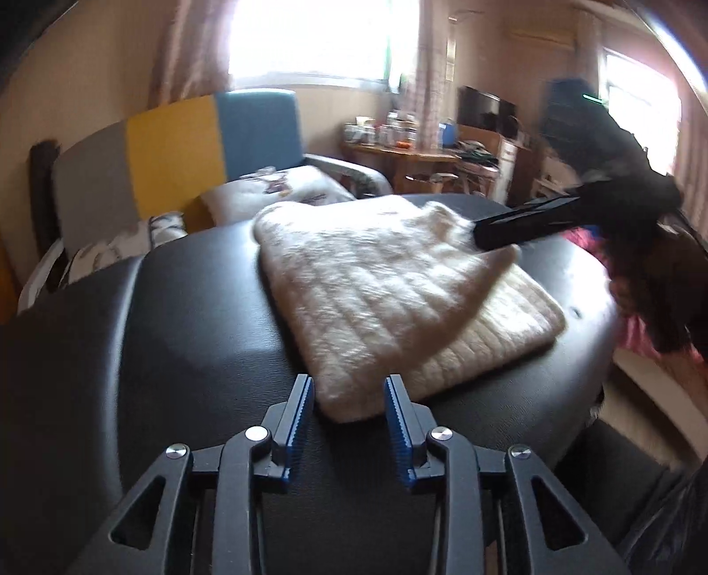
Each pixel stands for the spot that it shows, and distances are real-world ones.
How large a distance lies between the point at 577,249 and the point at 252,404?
72.8 cm

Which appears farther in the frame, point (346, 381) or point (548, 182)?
point (548, 182)

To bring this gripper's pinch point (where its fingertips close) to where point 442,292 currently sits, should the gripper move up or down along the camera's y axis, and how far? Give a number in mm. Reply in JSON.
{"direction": "up", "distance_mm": 46}

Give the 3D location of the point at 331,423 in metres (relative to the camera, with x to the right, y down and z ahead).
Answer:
(-0.012, 0.084, 0.187)

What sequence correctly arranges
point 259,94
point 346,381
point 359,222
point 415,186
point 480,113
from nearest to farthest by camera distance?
1. point 346,381
2. point 359,222
3. point 259,94
4. point 415,186
5. point 480,113

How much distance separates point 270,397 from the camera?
0.665 ft

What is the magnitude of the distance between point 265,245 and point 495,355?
244mm

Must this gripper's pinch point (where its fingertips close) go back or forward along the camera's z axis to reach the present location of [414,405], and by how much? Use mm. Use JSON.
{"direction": "back", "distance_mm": 38}

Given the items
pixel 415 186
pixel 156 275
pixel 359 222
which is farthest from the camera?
pixel 415 186

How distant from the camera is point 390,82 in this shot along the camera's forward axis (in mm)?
1364

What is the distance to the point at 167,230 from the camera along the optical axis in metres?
0.695

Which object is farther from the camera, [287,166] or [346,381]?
[287,166]

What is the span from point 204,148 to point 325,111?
2.694 ft

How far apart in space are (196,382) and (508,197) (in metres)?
3.034

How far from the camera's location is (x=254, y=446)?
0.069 metres

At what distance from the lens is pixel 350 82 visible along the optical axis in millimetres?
1270

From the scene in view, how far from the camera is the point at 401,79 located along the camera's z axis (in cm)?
131.3

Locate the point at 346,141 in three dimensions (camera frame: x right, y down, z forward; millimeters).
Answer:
(-10, -993, 1390)

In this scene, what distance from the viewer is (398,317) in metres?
0.165

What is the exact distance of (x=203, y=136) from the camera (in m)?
0.806

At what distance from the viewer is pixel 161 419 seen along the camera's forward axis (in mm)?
175

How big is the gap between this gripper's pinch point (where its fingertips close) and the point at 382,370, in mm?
34

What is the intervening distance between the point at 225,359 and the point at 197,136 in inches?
40.81

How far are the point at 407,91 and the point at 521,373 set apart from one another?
6.147ft

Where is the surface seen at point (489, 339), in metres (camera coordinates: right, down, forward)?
(0.121, 0.026, 0.211)

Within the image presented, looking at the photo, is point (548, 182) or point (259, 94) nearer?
point (259, 94)

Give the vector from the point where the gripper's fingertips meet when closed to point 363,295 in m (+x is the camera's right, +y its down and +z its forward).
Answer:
(0.010, -0.044, 0.048)
